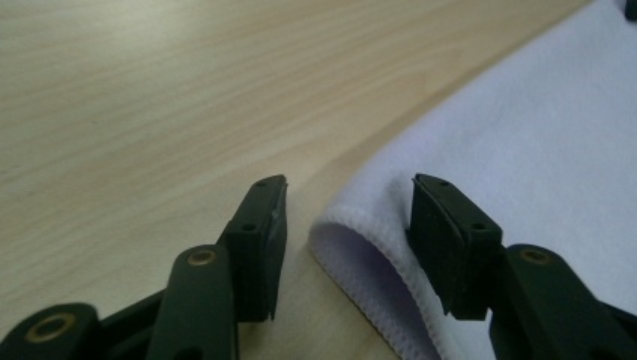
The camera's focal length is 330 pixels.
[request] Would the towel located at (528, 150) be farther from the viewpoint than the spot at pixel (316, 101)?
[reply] yes
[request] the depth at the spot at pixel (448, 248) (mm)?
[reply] 77
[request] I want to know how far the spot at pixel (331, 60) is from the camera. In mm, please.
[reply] 159
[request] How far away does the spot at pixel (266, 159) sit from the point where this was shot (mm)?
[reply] 125
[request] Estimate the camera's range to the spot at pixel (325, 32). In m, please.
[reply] 0.168
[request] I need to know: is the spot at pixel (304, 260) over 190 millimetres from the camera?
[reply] no
